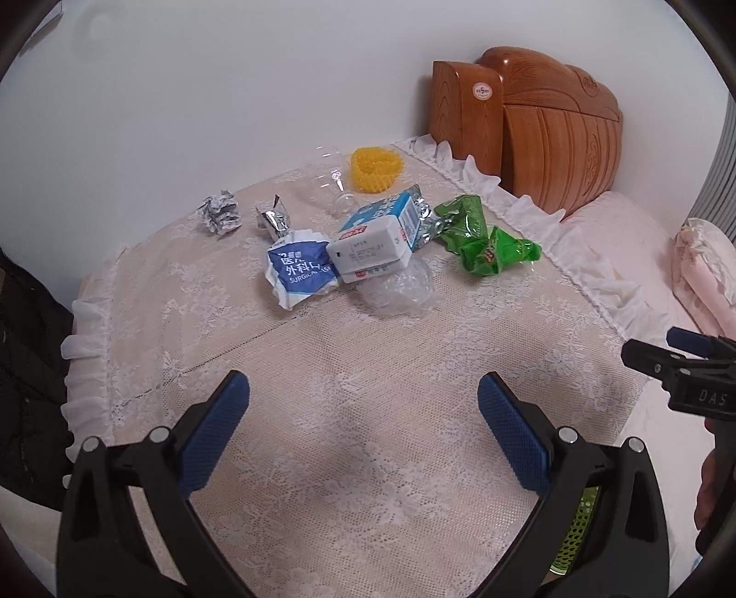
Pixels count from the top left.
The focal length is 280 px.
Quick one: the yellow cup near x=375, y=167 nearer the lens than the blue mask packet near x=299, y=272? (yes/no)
no

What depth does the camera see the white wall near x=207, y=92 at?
approximately 27.7 cm

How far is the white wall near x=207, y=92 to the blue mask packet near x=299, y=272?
approximately 32.0 cm

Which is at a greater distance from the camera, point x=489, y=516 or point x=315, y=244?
point x=315, y=244

